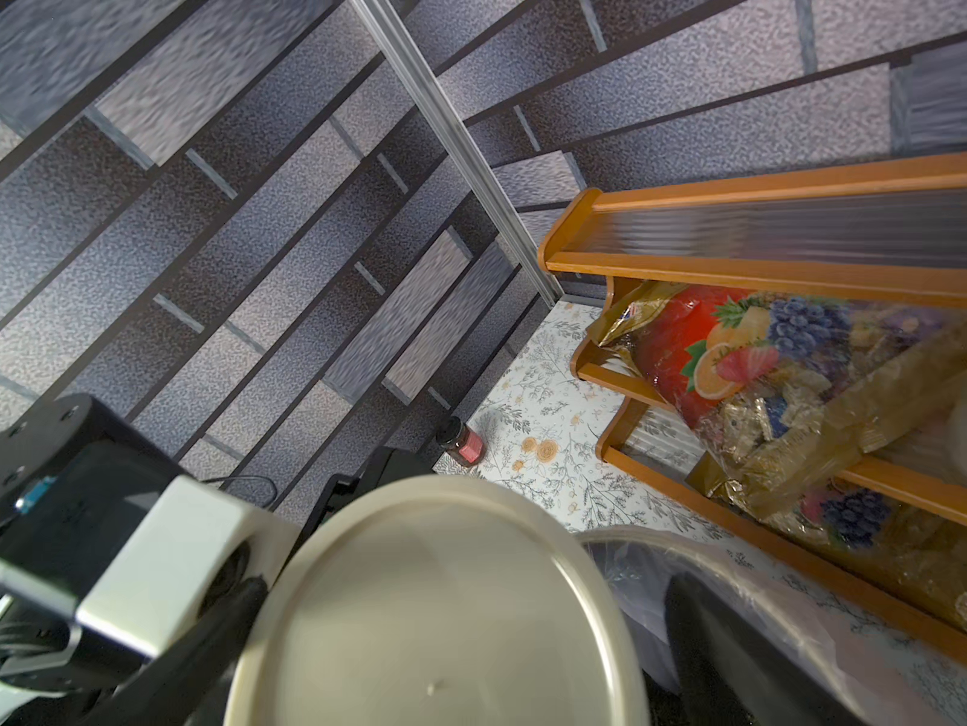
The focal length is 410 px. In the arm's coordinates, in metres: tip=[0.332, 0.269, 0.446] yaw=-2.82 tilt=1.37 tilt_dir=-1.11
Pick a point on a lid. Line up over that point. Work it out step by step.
Lid: pixel (508, 613)
Spot straight below the gripper: (472, 602)
Offset right in the picture ≈ 0.006 m
Offset up in the picture ≈ -0.002 m
Picture right, in the arm's axes = (cos(yaw), sin(yaw)) = (cos(-2.82), sin(-2.82)) = (-0.949, -0.316)
Picture up, in the arm's axes = (-sin(yaw), cos(yaw)) = (0.316, -0.949)
Move = offset right × picture right + offset up × picture up = 0.006 × (-0.949, -0.316) + (-0.002) × (0.316, -0.949) = (-0.006, 0.000) m
Target = tip + move = (0.332, 0.269) + (-0.006, 0.000) = (0.326, 0.269) m
Length of the move = √((-0.006)² + 0.000²) = 0.006 m
Lined up to begin with (within 0.02 m)? 0.006 < 0.02, so yes
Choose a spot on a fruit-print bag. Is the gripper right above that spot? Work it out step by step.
Fruit-print bag: pixel (794, 379)
Spot straight below the gripper: (472, 602)
Offset right in the picture ≈ 0.143 m
Offset up in the picture ≈ 0.193 m
Picture right, in the arm's axes = (cos(yaw), sin(yaw)) = (cos(-2.82), sin(-2.82)) = (-0.949, -0.316)
Picture up, in the arm's axes = (-sin(yaw), cos(yaw)) = (0.316, -0.949)
Move = offset right × picture right + offset up × picture up = 0.143 × (-0.949, -0.316) + 0.193 × (0.316, -0.949) = (-0.075, -0.228) m
Target = tip + move = (0.332, 0.269) + (-0.075, -0.228) = (0.257, 0.041) m
Length of the move = √((-0.075)² + (-0.228)²) = 0.240 m
Lined up (within 0.02 m)? 0.240 ≥ 0.02, so no
